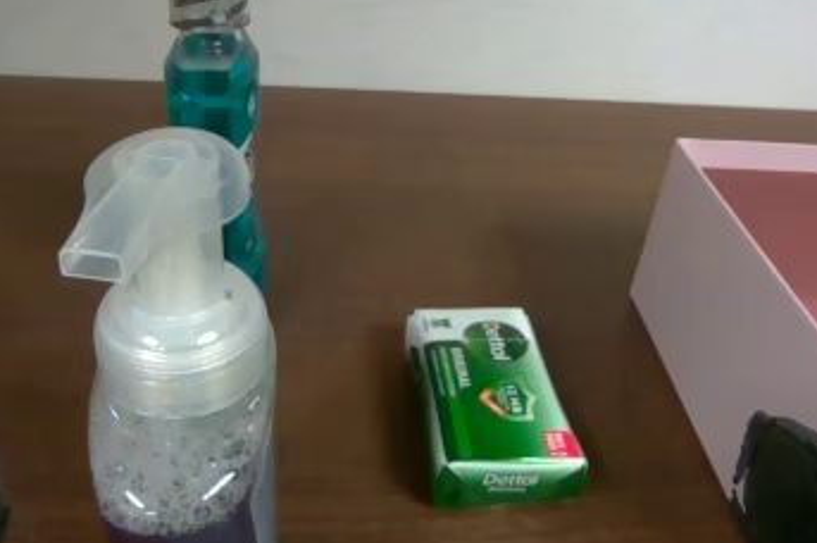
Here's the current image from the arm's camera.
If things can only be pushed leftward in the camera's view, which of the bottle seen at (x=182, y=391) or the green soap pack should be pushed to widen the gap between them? the bottle
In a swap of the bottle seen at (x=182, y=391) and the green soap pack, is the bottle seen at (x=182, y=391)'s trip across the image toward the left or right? right
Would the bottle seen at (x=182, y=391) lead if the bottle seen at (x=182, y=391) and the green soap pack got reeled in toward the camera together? yes
